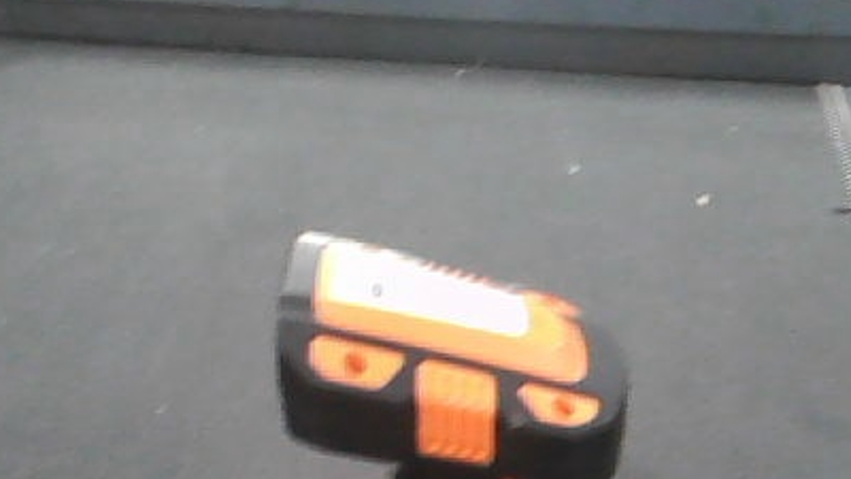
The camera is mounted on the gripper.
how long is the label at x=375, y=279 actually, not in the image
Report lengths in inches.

2.3 inches

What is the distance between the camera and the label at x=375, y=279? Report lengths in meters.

0.291 meters

